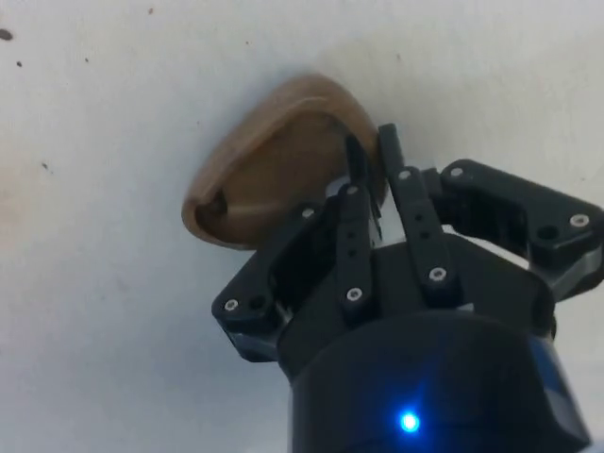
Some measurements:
How far off is the spot at (192, 439) from whoever took this picture?
about 46.0 cm

How far is the spot at (579, 128) from me, looking through this camera?
about 29.2 cm

What distance separates the spot at (58, 249) from the camera?
about 31.7 cm

